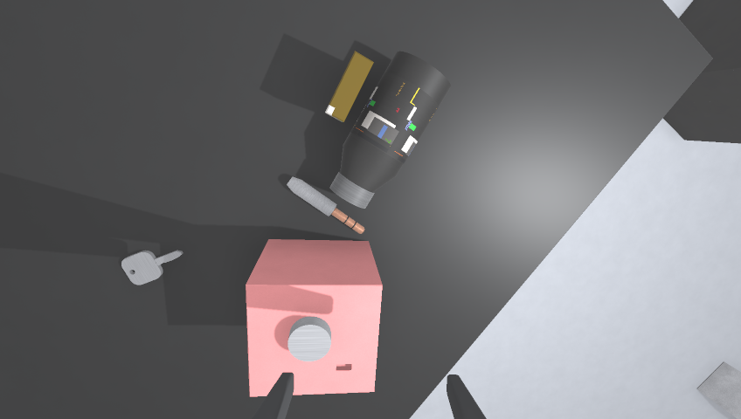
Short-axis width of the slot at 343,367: 5mm
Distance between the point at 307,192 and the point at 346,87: 86mm
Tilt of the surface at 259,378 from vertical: 90 deg
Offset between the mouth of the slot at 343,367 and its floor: 4mm
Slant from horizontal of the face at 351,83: 0 deg
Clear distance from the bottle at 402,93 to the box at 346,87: 8mm
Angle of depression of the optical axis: 74 deg
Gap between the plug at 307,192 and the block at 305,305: 8mm
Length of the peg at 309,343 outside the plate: 9mm
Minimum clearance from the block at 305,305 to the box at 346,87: 94mm
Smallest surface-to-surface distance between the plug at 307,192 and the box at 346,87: 52mm
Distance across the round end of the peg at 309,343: 25mm
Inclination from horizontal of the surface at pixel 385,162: 18 deg
